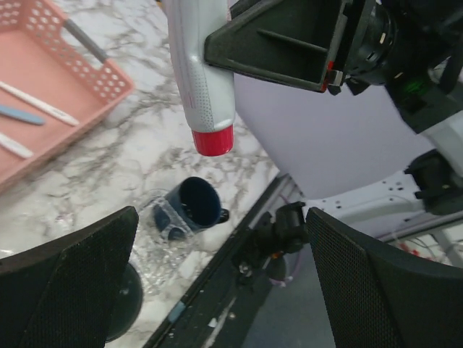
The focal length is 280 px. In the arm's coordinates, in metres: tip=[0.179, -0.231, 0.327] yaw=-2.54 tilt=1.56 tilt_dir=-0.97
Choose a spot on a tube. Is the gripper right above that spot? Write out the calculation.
Tube: pixel (201, 72)
Where the gripper would land: (47, 319)
Error right in the image ~ -0.039 m, after correcting for the viewing angle (in raw pixels, the point is right of the landing spot)
Error up in the image ~ 0.057 m
Image right, in the arm's axes = (cos(yaw), sin(yaw)) = (cos(-2.54), sin(-2.54)) = (-0.824, -0.566)
Image up, in the arm's axes = (-sin(yaw), cos(yaw)) = (0.566, -0.824)
Move = error right * image right + error up * image up = -0.039 * (-0.824, -0.566) + 0.057 * (0.566, -0.824) = (0.064, -0.025) m
Goal = tip + move = (0.179, -0.231) + (0.064, -0.025) = (0.243, -0.256) m
Length of the move = sqrt(0.064**2 + (-0.025)**2) = 0.069 m
Lined up (within 0.02 m)? 0.069 >= 0.02, so no
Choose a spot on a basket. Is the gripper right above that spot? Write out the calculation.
Basket: pixel (109, 76)
Where the gripper would land: (47, 319)
Error right in the image ~ -0.062 m, after correcting for the viewing angle (in raw pixels, the point is right of the landing spot)
Error up in the image ~ 0.359 m
Image right, in the arm's axes = (cos(yaw), sin(yaw)) = (cos(-2.54), sin(-2.54)) = (-0.824, -0.566)
Image up, in the arm's axes = (-sin(yaw), cos(yaw)) = (0.566, -0.824)
Move = error right * image right + error up * image up = -0.062 * (-0.824, -0.566) + 0.359 * (0.566, -0.824) = (0.254, -0.261) m
Goal = tip + move = (0.179, -0.231) + (0.254, -0.261) = (0.433, -0.492) m
Length of the move = sqrt(0.254**2 + (-0.261)**2) = 0.364 m
Lined up (within 0.02 m)? 0.364 >= 0.02, so no
